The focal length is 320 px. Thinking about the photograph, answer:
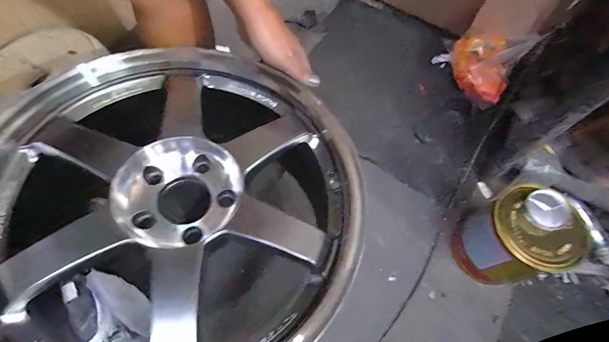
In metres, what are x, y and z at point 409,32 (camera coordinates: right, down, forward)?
(0.352, -0.465, 1.059)

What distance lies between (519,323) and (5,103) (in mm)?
1171

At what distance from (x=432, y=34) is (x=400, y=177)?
531 millimetres

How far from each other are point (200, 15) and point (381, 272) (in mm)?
638

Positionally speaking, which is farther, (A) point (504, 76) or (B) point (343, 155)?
(A) point (504, 76)

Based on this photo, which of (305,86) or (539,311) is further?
(539,311)

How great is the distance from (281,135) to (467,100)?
67.9cm

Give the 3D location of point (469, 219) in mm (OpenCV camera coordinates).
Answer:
(407, 119, 777)

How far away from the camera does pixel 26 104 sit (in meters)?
0.450

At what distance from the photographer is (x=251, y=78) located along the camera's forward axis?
0.535 meters

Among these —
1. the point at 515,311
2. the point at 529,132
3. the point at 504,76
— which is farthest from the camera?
the point at 504,76

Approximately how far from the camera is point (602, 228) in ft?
2.616

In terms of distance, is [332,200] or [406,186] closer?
[332,200]

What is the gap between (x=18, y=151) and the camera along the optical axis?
16.49 inches

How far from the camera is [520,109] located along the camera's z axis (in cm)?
81.7

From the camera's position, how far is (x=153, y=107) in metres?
0.493

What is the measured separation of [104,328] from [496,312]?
83.3 cm

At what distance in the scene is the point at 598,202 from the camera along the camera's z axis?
0.742m

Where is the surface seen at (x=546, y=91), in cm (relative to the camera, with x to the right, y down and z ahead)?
(60.7, -19.9, 79.1)

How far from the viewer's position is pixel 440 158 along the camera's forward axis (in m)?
0.880

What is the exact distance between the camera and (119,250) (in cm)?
69.5

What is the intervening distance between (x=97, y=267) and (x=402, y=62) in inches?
40.96

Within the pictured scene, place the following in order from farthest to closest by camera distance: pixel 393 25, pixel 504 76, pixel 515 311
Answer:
1. pixel 393 25
2. pixel 504 76
3. pixel 515 311
